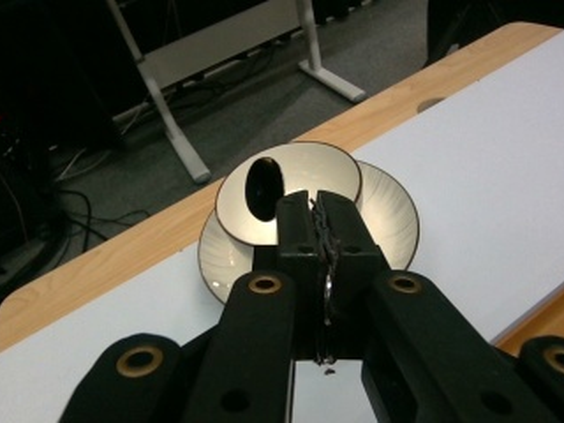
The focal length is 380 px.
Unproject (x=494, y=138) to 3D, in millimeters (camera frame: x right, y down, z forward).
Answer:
(216, -74, 390)

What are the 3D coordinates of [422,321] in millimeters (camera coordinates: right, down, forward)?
(23, 18, 64)

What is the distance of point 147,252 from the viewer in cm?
41.1

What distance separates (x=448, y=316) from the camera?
6.6cm

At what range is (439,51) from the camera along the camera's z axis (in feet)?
4.58

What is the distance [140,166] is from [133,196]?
0.20 m

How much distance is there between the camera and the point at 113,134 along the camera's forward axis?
5.104 feet

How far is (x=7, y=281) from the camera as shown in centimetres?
126.2

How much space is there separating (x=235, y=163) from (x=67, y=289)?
1.20 m

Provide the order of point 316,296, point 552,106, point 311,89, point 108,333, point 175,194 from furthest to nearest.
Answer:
point 311,89 → point 175,194 → point 552,106 → point 108,333 → point 316,296

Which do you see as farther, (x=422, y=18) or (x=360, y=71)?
(x=422, y=18)

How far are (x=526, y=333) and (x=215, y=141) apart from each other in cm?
157.8

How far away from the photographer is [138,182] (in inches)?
63.82

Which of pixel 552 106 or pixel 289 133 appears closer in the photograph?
pixel 552 106

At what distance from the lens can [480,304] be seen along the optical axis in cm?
27.2

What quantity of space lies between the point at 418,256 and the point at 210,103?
1.82 metres

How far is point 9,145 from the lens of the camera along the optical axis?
4.632 ft

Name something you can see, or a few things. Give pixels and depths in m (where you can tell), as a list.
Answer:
- cup [291, 189]
- spoon [265, 189]
- saucer [388, 215]: 0.327 m
